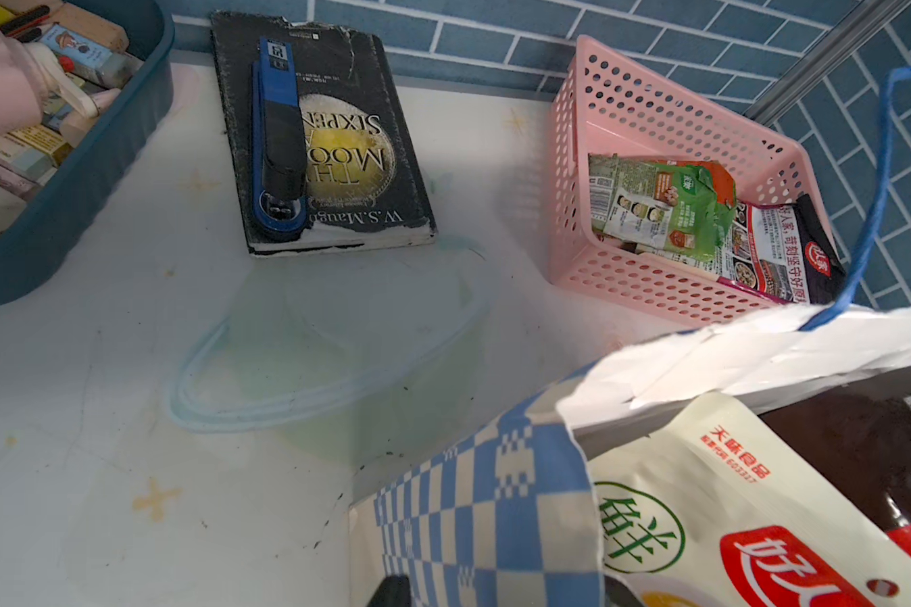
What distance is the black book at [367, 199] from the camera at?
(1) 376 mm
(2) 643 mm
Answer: (1)
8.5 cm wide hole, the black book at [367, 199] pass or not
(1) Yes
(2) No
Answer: (2)
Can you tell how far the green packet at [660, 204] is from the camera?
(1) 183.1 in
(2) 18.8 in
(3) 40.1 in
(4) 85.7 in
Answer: (2)
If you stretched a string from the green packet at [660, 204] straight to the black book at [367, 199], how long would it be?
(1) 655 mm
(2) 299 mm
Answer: (2)
